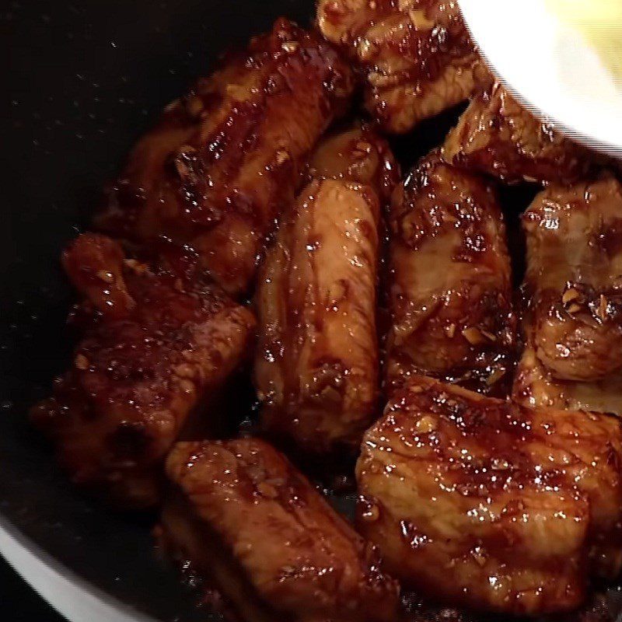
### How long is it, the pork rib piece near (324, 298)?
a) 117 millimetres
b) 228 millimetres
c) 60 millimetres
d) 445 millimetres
c)

